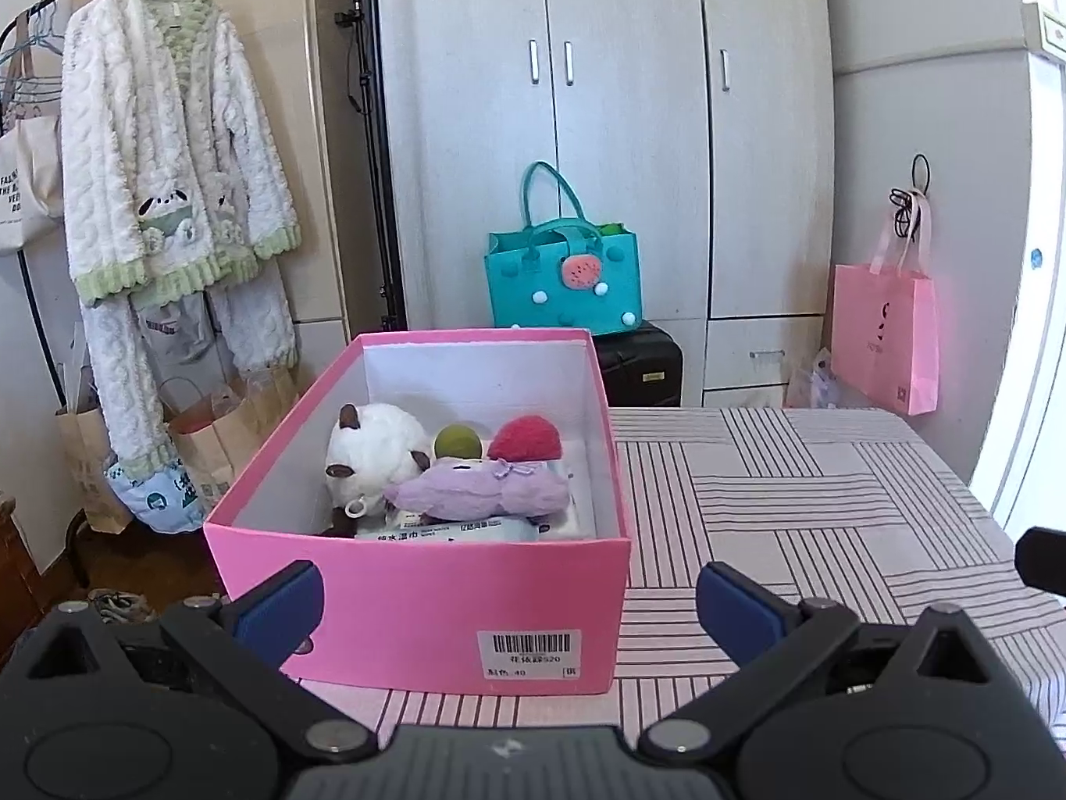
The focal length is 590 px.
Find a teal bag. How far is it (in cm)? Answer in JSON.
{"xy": [568, 272], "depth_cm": 105.0}
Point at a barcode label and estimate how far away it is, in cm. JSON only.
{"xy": [511, 656], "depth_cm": 27.3}
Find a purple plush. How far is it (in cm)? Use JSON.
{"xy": [454, 490], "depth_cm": 36.0}
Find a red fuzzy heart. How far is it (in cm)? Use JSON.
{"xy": [529, 437], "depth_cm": 47.8}
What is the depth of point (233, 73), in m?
0.94
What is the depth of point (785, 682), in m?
0.07
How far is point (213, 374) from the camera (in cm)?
141.8
